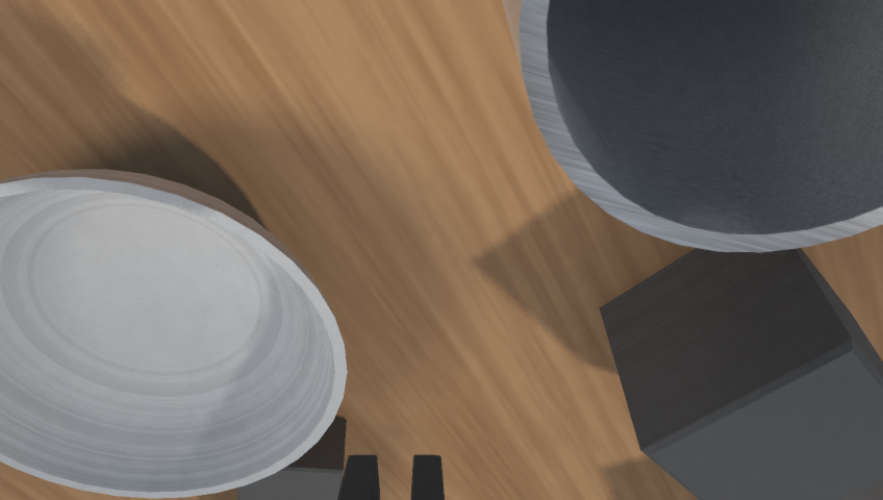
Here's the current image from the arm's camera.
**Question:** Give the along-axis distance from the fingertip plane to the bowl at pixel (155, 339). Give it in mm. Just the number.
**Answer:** 82

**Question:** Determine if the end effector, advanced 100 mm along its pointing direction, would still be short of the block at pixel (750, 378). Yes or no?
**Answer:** No.

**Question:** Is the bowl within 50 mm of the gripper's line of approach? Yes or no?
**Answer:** No.

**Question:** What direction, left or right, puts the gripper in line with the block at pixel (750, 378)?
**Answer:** right

